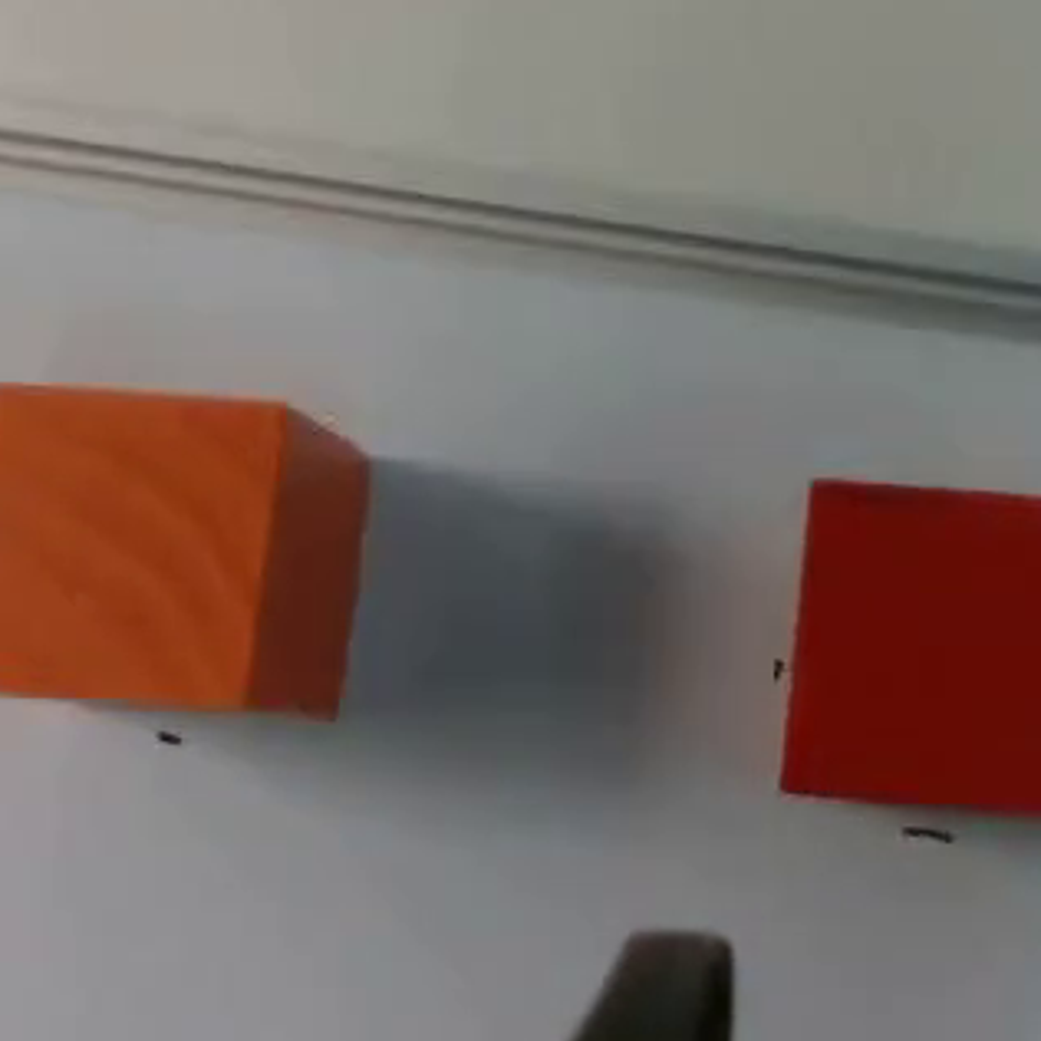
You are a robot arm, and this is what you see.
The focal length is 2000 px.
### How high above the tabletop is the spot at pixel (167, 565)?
0.056 metres

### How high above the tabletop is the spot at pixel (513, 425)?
0.000 metres

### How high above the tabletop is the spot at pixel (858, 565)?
0.054 metres

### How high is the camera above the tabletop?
0.365 metres

